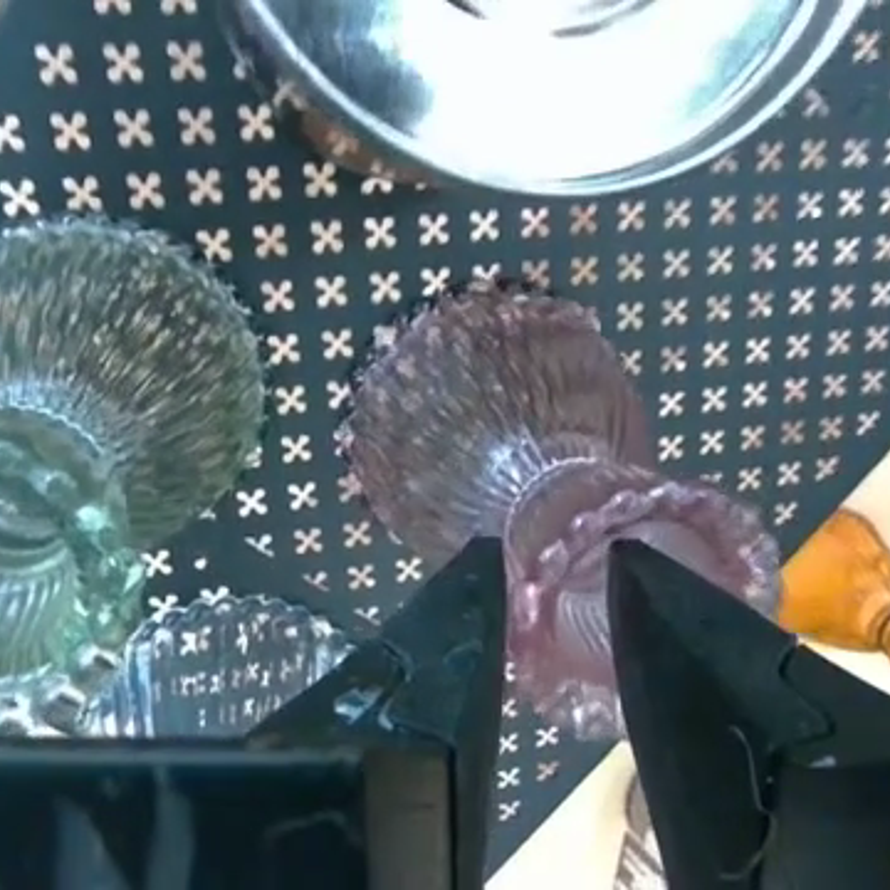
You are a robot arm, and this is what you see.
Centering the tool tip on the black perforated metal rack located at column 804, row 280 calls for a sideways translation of 7 centimeters right.
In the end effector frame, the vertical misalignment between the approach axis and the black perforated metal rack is 3 centimeters up.
